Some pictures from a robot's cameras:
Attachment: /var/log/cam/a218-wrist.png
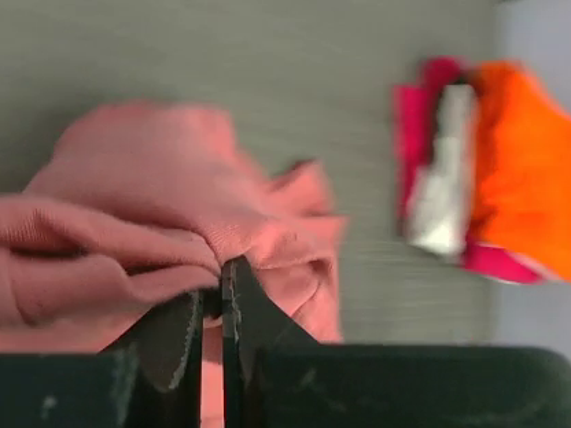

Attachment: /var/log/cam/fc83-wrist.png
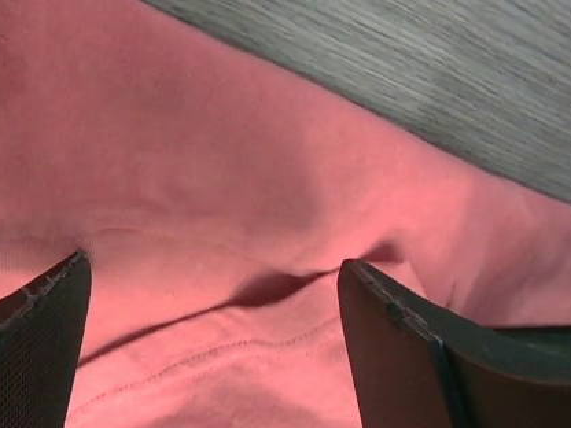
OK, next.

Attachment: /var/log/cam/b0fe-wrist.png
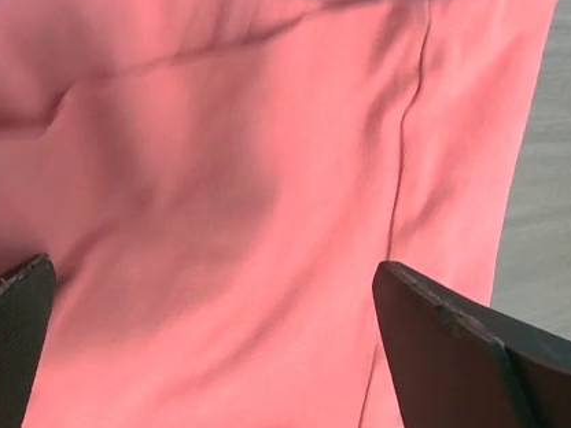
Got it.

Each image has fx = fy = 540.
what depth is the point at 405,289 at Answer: 12.7cm
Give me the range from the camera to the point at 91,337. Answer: 16.1cm
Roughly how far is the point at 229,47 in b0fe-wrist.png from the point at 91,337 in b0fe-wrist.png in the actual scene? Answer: 9.8cm
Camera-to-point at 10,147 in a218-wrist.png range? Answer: 32.1cm
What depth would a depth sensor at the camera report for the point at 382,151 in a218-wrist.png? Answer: 58.3cm
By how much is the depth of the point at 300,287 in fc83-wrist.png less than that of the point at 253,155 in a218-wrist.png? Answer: 27.7cm
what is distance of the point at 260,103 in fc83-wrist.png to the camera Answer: 14.9cm
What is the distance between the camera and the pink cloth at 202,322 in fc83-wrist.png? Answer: 17.6cm
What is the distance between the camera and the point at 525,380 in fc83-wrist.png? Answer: 6.5cm
